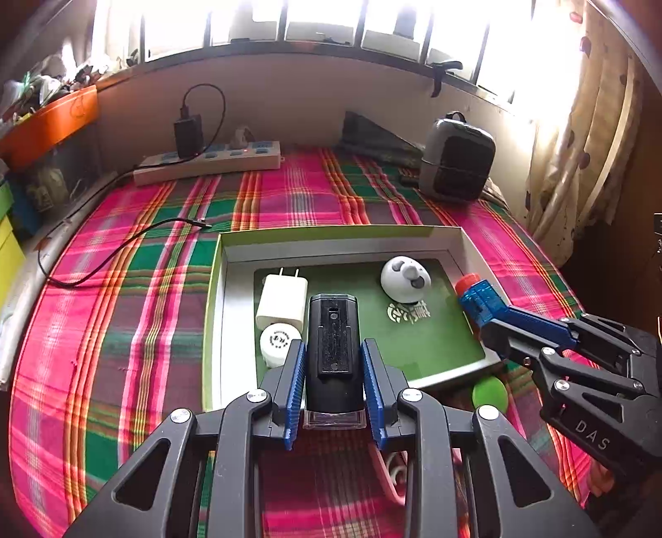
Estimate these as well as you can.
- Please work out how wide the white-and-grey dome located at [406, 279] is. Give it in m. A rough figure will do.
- Approximately 0.04 meters
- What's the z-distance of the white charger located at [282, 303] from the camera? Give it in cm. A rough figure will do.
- Approximately 18 centimeters
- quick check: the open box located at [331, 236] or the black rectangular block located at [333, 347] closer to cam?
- The black rectangular block
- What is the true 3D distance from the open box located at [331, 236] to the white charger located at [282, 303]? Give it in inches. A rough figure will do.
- Approximately 3 inches
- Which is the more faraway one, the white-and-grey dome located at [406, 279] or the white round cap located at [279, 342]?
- The white-and-grey dome
